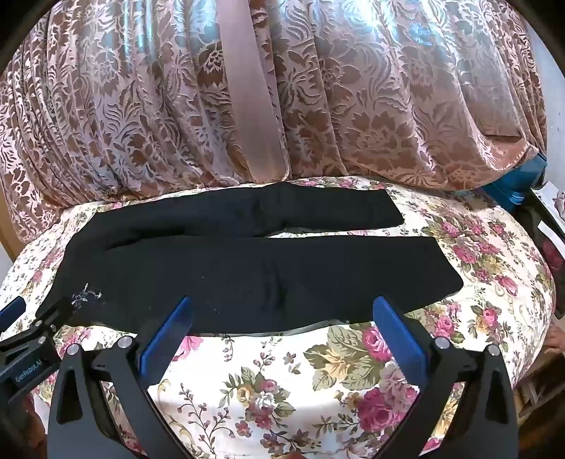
depth of the surface at (350, 172)
Tell me briefly.
Close to 61 centimetres.
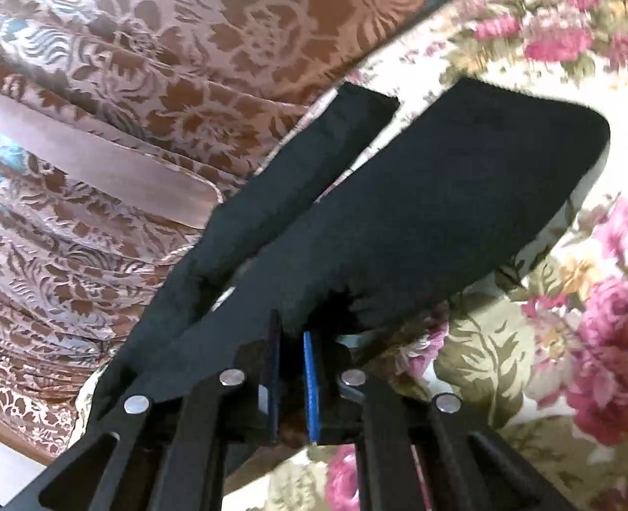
depth of the surface at (505, 221)
Tell me briefly.
Close to 11 centimetres.
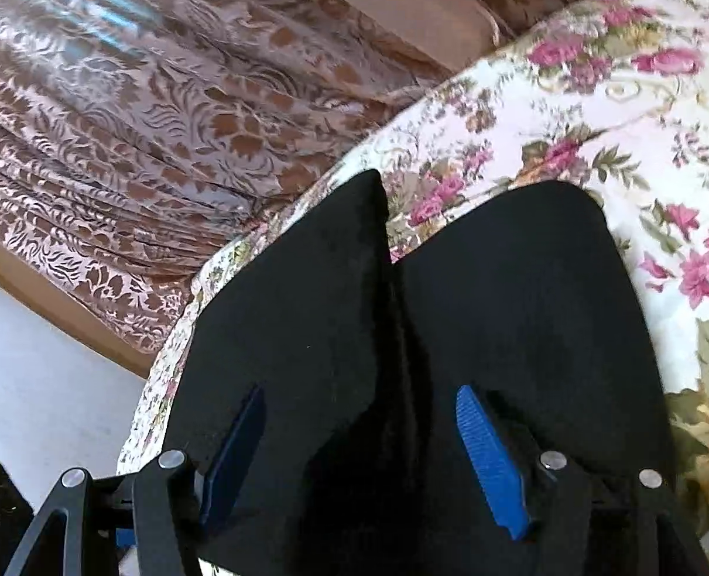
depth of the surface at (75, 380)
Tell me briefly.
Close to 138 centimetres.
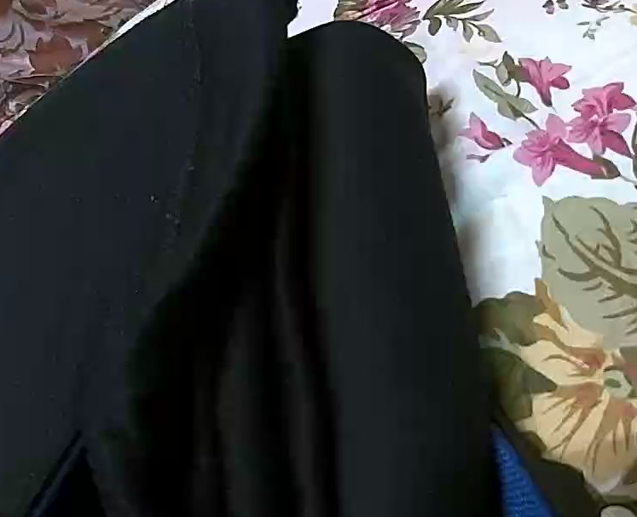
depth of the surface at (483, 329)
Tell me briefly.
Close to 12 centimetres.
